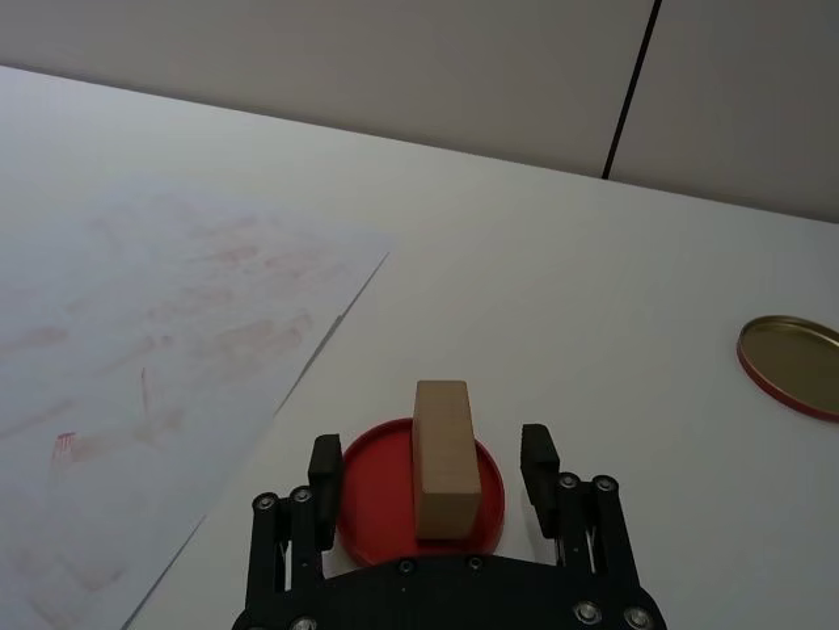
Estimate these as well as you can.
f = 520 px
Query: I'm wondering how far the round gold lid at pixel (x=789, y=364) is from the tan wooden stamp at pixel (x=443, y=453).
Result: 19.6 centimetres
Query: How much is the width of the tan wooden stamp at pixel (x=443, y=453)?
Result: 2.2 centimetres
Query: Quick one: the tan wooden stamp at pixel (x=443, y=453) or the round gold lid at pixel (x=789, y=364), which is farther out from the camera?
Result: the round gold lid
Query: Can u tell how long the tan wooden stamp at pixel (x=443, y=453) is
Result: 5.5 centimetres
